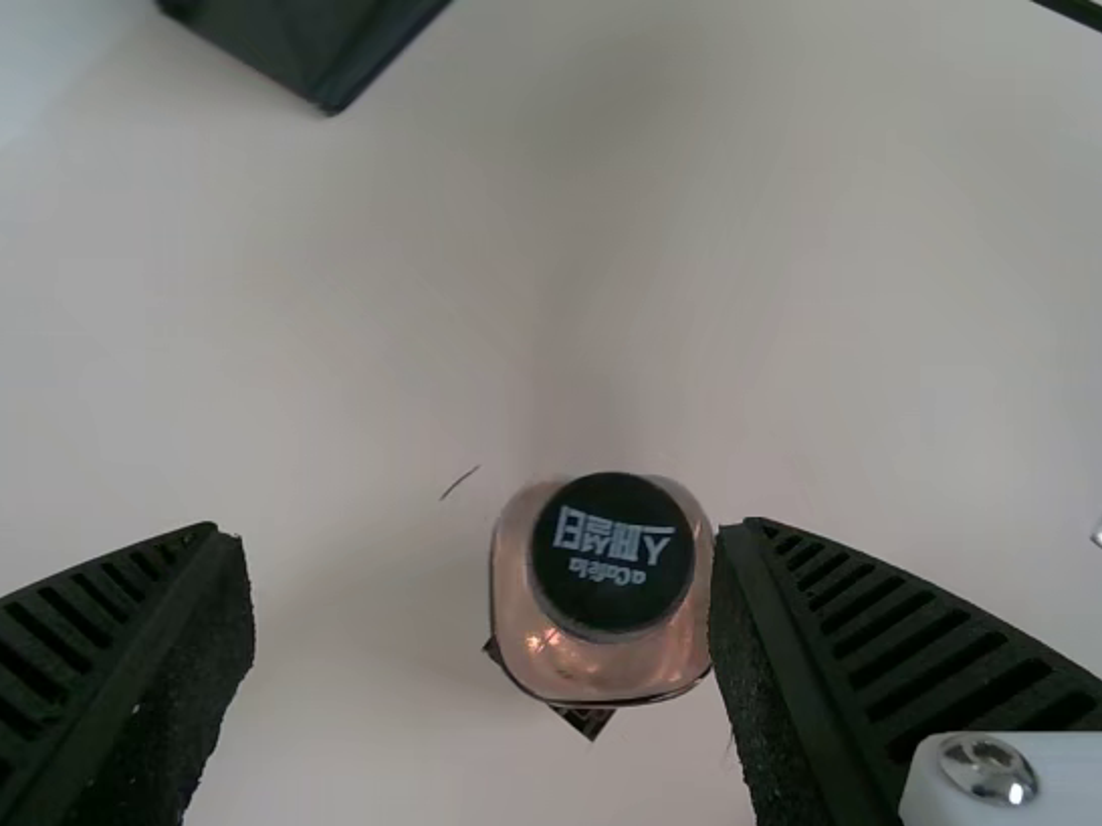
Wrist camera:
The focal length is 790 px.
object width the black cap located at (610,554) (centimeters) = 4
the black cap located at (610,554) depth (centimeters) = 19
